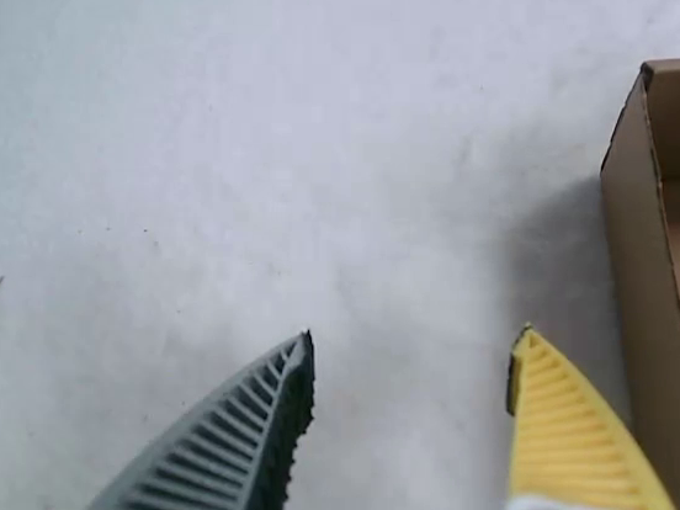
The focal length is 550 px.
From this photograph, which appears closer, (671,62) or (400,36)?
(671,62)

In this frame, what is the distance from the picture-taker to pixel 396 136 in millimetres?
221

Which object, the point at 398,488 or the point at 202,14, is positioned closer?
the point at 398,488

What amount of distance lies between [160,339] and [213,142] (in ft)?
0.281

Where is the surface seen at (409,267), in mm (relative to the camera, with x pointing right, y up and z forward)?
(24, -5, 195)

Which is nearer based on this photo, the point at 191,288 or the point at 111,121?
the point at 191,288

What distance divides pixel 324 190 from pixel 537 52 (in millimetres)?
107

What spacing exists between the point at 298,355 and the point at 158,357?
0.322ft

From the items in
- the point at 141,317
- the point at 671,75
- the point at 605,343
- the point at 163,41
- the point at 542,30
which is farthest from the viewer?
the point at 163,41

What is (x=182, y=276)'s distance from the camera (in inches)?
8.17

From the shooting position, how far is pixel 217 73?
252mm

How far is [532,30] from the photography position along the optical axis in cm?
23.4

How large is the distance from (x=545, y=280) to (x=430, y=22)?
0.130 meters

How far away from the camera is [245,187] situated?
0.725 feet

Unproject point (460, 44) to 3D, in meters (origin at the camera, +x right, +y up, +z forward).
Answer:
(0.052, 0.090, 0.237)

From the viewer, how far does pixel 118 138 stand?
24.4 centimetres

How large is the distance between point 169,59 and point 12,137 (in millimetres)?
78

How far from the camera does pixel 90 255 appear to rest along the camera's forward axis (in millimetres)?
218

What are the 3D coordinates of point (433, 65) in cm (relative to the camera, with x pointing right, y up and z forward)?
(4.0, 8.0, 23.4)

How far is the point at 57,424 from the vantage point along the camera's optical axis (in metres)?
0.190

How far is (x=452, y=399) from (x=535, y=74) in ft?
0.446

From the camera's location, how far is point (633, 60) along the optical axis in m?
0.219

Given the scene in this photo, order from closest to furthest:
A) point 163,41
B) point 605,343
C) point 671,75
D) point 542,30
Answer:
point 671,75, point 605,343, point 542,30, point 163,41
